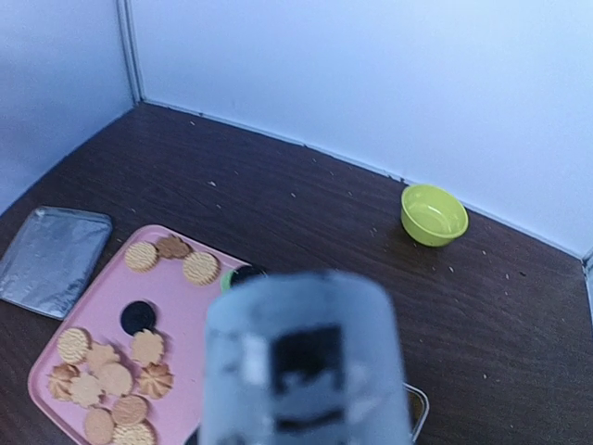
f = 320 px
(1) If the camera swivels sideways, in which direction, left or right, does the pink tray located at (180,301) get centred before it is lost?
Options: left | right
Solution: left
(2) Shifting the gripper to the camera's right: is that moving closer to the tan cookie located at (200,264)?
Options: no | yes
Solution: no
